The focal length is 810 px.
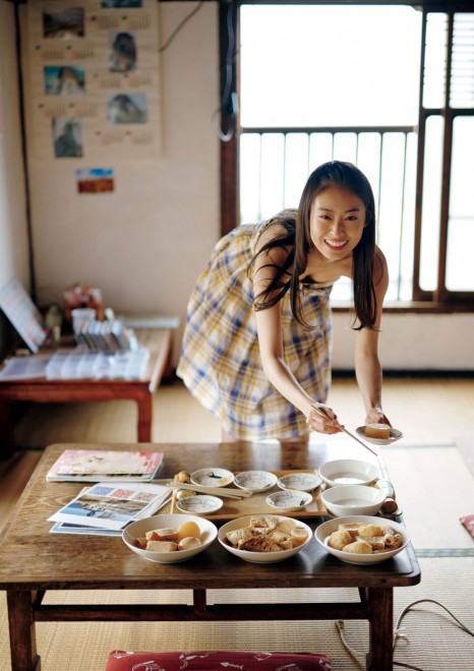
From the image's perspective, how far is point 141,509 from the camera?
73.7 inches

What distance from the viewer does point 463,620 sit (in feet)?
7.02

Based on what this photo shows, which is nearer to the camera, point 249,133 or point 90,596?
point 90,596

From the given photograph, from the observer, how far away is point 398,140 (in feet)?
14.0

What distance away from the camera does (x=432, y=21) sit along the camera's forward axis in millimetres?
3939

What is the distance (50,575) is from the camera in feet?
5.25

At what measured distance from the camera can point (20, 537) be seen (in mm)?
1762

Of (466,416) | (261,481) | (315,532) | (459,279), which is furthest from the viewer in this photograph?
(459,279)

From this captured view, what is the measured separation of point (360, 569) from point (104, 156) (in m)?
2.98

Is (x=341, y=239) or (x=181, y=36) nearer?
(x=341, y=239)

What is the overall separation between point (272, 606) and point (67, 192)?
2.89 m

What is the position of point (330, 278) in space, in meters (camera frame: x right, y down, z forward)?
(0.25, -0.16, 2.19)

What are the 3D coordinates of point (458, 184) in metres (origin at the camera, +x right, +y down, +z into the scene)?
(1.16, -0.79, 4.24)

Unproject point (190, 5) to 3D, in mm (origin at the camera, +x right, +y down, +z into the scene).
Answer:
(-225, -1607, 3936)

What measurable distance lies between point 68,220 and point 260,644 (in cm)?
272

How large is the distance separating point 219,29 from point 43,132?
1011mm

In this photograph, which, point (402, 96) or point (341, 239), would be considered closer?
point (341, 239)

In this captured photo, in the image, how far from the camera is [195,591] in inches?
65.8

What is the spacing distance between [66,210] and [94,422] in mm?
1163

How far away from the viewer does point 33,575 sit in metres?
1.60

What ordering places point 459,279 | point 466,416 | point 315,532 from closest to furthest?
point 315,532, point 466,416, point 459,279

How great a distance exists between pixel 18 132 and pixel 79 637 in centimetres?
273

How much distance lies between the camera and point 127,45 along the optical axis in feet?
13.0
